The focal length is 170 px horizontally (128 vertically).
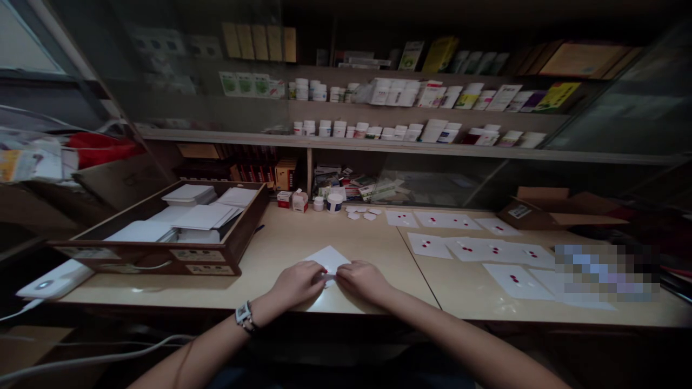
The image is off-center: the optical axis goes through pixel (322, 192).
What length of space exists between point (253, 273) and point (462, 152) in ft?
2.324

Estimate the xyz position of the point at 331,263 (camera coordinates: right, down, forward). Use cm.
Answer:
(2.3, 23.5, 42.7)

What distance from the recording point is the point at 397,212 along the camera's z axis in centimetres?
64.0

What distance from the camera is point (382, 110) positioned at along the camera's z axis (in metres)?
0.485

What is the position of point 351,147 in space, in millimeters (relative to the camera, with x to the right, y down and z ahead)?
(86, -177, 497)

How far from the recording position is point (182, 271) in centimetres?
37.1

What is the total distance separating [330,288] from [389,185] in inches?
18.56

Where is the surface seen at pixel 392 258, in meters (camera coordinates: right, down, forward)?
(0.186, 0.228, 0.451)

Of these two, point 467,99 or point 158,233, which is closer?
point 158,233

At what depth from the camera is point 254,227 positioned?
1.682 feet

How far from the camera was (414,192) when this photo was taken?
743mm

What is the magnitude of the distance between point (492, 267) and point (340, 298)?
1.374ft

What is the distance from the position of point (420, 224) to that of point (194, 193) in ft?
2.480

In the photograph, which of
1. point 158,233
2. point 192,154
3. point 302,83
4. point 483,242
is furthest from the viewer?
point 192,154

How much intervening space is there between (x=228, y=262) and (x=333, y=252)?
0.248 m

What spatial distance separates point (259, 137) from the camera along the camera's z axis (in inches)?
19.01

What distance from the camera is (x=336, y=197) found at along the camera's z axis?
0.577 meters

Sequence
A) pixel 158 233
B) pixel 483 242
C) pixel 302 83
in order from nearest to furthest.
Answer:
pixel 158 233 → pixel 302 83 → pixel 483 242

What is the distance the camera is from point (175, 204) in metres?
0.516

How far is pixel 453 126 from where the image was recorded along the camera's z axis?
0.484 metres

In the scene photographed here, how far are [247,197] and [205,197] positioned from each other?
0.157 meters

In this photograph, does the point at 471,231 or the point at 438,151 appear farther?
the point at 471,231

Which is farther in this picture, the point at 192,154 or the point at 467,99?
the point at 192,154
